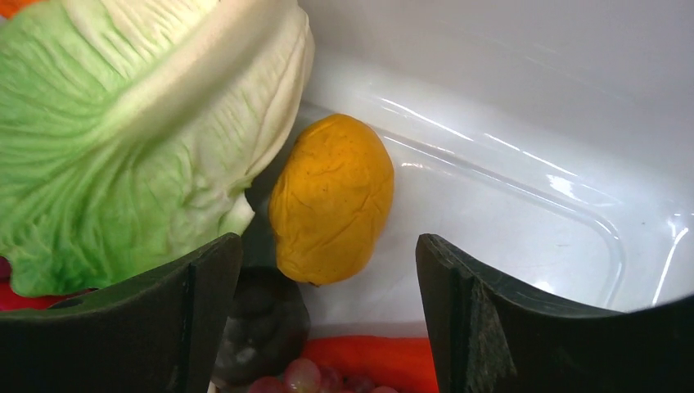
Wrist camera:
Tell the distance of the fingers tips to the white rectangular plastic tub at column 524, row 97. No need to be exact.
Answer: Something like 13 centimetres.
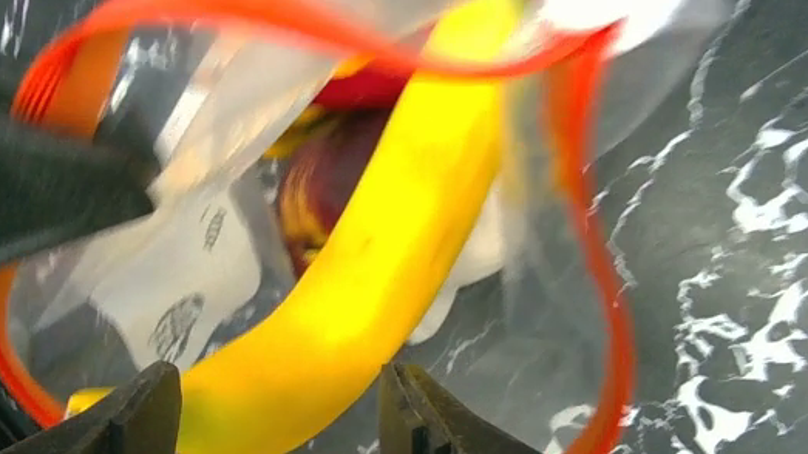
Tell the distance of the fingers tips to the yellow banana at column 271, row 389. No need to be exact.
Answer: Something like 2 centimetres.
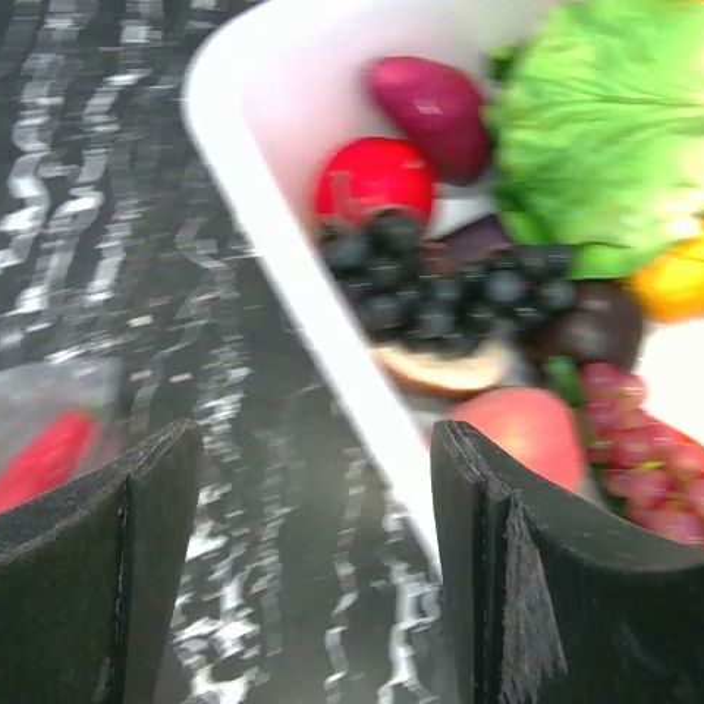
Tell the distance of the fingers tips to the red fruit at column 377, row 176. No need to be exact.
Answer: Something like 21 centimetres.
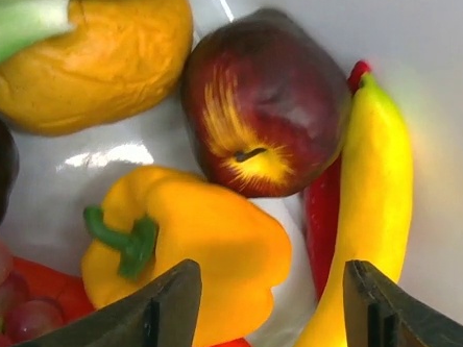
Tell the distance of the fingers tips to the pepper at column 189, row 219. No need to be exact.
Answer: Something like 4 centimetres.
